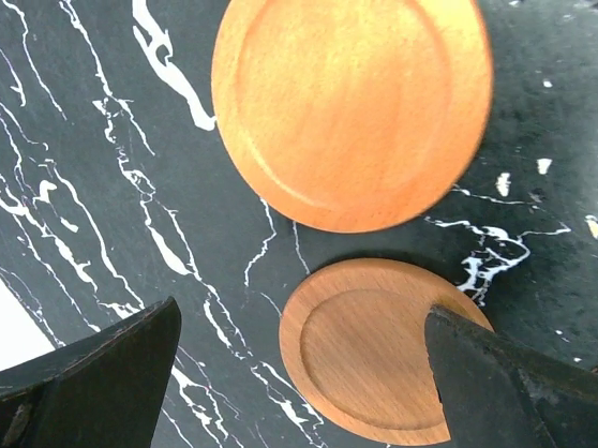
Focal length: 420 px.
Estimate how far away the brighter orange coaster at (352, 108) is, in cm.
13.7
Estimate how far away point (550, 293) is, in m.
0.138
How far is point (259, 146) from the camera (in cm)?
14.7
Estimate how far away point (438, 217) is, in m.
0.141
